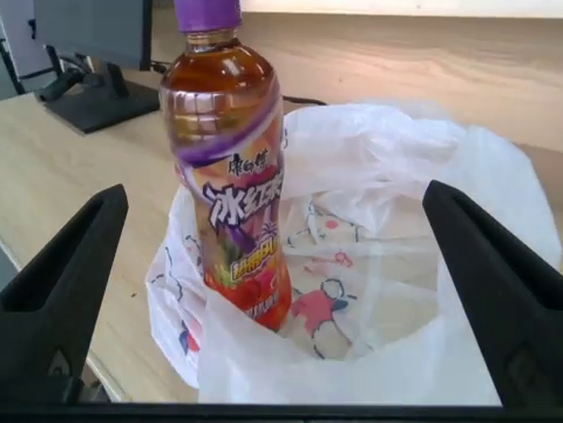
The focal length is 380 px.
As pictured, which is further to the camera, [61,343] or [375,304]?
[375,304]

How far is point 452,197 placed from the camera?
4.61 inches

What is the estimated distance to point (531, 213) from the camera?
268mm

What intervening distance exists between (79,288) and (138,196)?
15.98 inches

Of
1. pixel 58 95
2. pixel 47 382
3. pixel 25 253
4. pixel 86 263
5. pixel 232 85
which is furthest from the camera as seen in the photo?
pixel 58 95

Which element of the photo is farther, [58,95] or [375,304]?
[58,95]

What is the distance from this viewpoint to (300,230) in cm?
37.5

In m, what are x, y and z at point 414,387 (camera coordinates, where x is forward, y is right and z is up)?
(0.181, 0.061, -0.081)

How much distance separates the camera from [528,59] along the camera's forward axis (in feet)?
1.367

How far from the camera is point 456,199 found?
11.6cm

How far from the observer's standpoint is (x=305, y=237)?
0.367 m

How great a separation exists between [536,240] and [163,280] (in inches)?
9.67

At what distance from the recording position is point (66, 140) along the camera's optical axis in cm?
62.6

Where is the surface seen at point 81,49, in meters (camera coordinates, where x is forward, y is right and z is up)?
(0.656, -0.360, 0.291)

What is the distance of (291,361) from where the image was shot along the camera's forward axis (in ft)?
0.633

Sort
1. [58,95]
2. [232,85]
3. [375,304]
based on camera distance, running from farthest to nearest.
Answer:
[58,95] > [375,304] > [232,85]

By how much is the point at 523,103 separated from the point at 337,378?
0.409 metres

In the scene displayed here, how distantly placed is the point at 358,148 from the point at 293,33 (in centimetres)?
29.0

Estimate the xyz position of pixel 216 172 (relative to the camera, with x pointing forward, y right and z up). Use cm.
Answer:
(19.1, -3.3, 2.0)

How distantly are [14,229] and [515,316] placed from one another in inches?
19.16

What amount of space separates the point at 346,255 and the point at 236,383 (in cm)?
18.8

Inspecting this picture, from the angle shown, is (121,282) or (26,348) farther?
(121,282)

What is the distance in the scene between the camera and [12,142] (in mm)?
626
